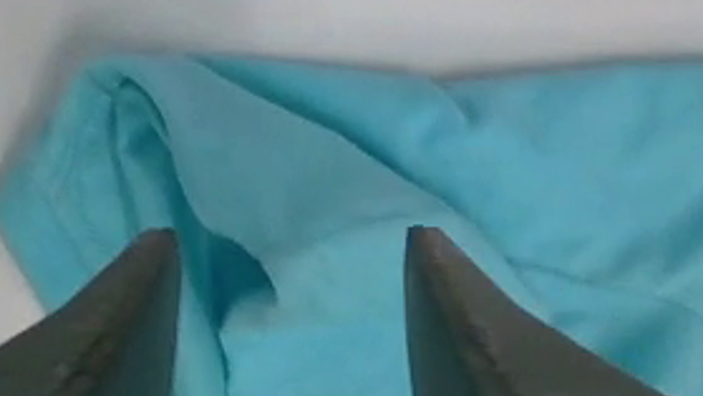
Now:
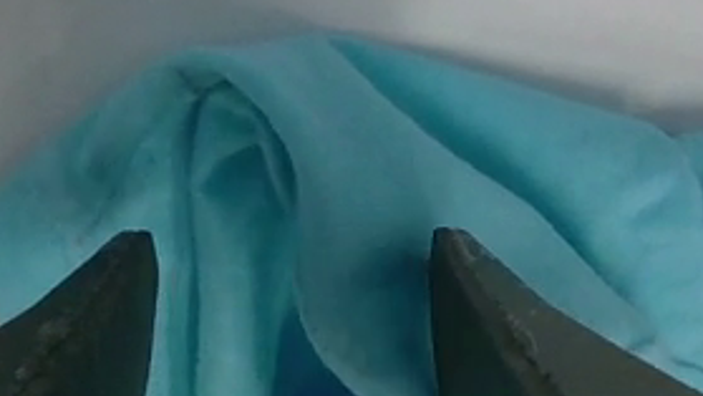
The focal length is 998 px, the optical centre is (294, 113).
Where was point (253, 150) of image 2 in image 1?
[148, 125]
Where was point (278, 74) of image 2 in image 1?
[153, 67]
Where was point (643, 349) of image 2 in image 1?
[479, 243]
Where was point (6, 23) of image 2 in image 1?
out of view
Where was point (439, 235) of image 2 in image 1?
on the gripper
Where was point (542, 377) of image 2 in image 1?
on the gripper
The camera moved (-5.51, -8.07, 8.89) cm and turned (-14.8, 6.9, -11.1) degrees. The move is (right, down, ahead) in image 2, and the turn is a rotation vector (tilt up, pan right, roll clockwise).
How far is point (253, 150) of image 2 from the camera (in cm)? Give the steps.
In image 1: (148, 125)
Lens distortion: small
Without the rotation = (148, 125) rotated by (14.8, -6.9, 11.1) degrees = (42, -183)
Shift in y = -183 - 150 = -333 px
Pixels from centre = -183 - 113 = -296 px
Depth = (focal length * move down - pixels from centre * move ahead) / shift = (998 * (-8.07) - (-296) * 8.89) / (-333) = (-8053.86 - (-2631.44)) / (-333) = -5422.42 / (-333) = 16.3 cm
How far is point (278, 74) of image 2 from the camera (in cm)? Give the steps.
In image 1: (153, 67)
Lens distortion: small
Without the rotation = (153, 67) rotated by (14.8, -6.9, 11.1) degrees = (56, -245)
Shift in y = -245 - 74 = -319 px
Pixels from centre = -245 - 113 = -358 px
Depth = (focal length * move down - pixels from centre * move ahead) / shift = (998 * (-8.07) - (-358) * 8.89) / (-319) = (-8053.86 - (-3182.62)) / (-319) = -4871.24 / (-319) = 15.3 cm
